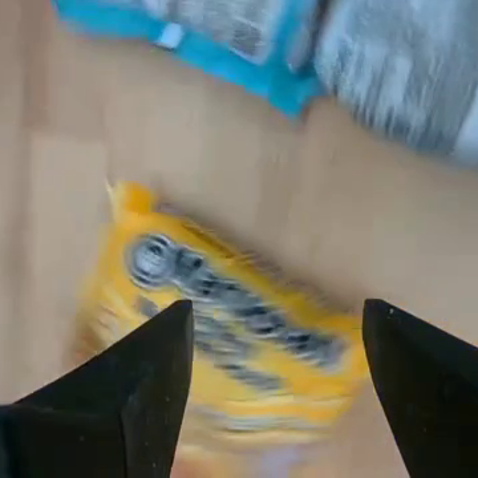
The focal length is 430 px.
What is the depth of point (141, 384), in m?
0.065
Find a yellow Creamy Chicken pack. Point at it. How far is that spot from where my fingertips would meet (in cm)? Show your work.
Where the fingertips would meet: at (284, 316), depth ≈ 10.9 cm
Yellow Creamy Chicken pack: at (279, 363), depth ≈ 19.9 cm
Ahead = object depth - fingertip depth = 19.9 - 10.9 = 9.0 cm
Right of the fingertips ≈ 0.7 cm
Down from the fingertips ≈ 3.7 cm
Distance = √(ahead² + right² + down²) = √(9.0² + 0.7² + 3.7²) = 9.8 cm
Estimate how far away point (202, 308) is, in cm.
19.7
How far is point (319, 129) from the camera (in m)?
0.177
